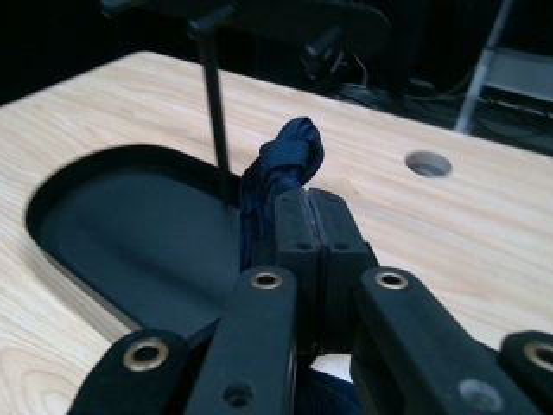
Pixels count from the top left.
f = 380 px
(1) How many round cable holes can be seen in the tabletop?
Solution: Just one.
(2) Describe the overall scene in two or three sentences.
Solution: A black robotic gripper holds a piece of dark blue fabric above a pale wooden tabletop. A black tray with rounded ends sits on the left, with a dark upright stand beside the fabric. The background is dark, with some cables visible.
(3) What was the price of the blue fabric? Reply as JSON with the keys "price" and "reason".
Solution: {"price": null, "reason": "The photo can't show what the fabric cost."}
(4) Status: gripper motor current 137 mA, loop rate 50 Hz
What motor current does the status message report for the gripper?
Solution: The reported gripper motor current is 137 mA.
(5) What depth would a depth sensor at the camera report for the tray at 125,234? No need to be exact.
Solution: 33 centimetres
